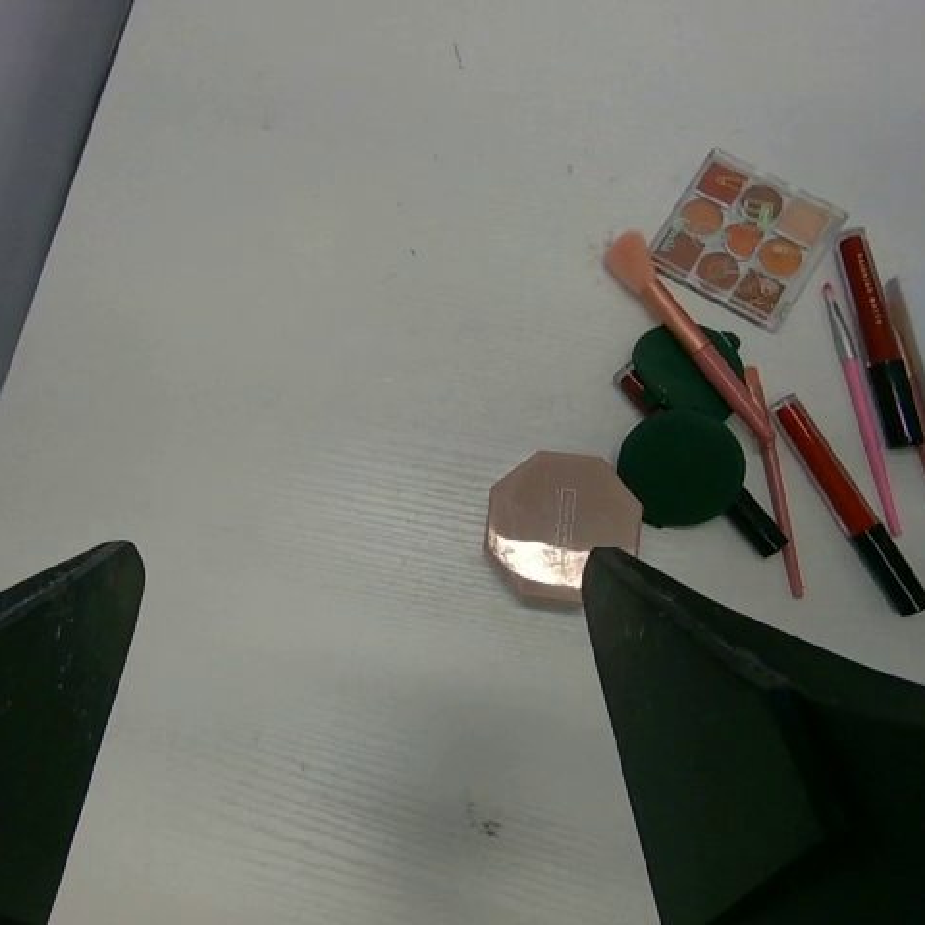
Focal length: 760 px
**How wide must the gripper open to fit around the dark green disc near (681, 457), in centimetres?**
That'd be about 4.8 cm.

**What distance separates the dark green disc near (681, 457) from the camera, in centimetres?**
It's about 32.2 cm away.

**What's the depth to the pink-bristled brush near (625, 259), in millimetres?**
The camera is 351 mm from the pink-bristled brush near (625, 259).

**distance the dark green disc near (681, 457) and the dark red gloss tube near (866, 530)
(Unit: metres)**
Looks like 0.083 m.

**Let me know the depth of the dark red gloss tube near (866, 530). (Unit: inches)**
I'd say 12.5 in.

